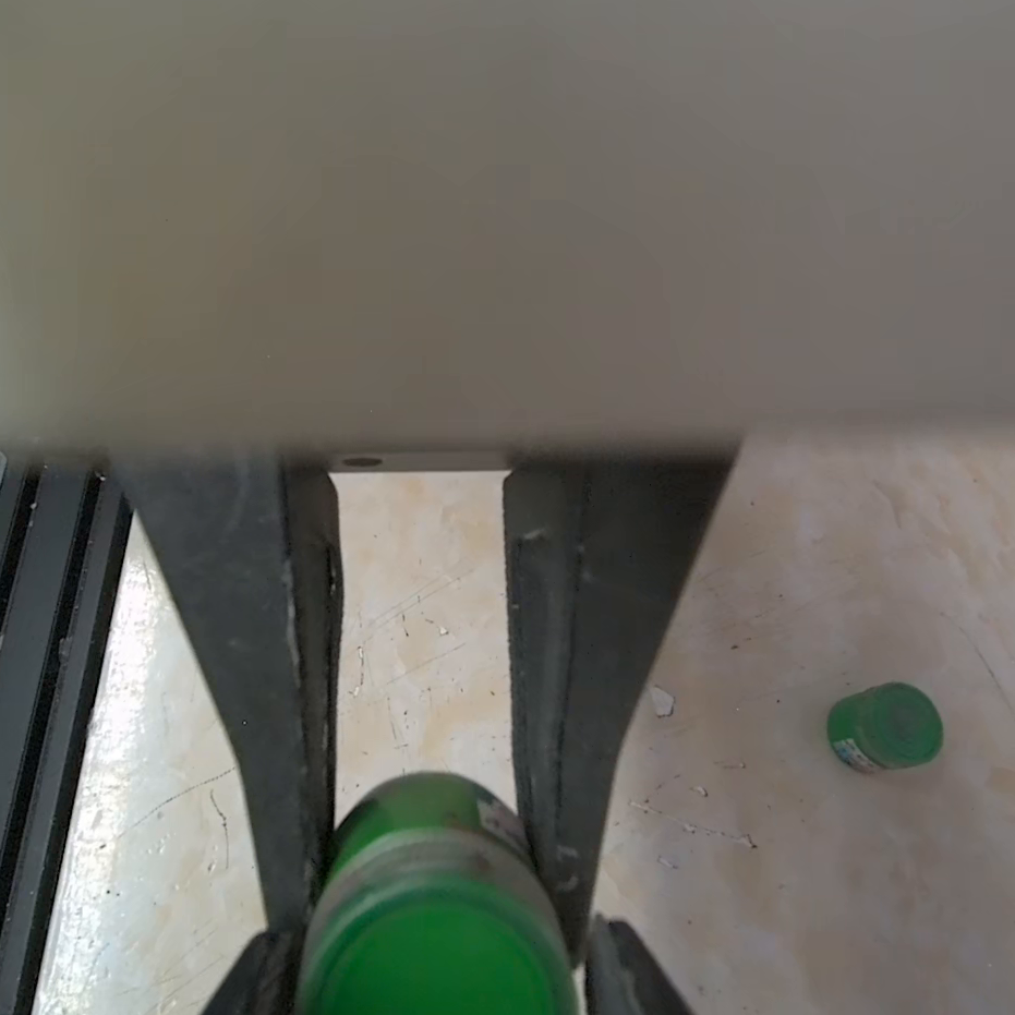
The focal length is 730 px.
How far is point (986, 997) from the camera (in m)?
0.312
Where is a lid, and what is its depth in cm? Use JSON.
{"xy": [901, 722], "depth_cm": 31.8}
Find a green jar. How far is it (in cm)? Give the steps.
Location: (435, 1003)
Opposite edges: (298, 997), (562, 944)
Apparent size = sqrt((562 - 298)^2 + (997 - 944)^2) = 269 px
Real size ≈ 3.1 cm
Distance = focal length * real size / apparent size = 730 * 3.1 / 269 = 8.4 cm
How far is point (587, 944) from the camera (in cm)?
10.0
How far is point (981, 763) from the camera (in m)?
0.350
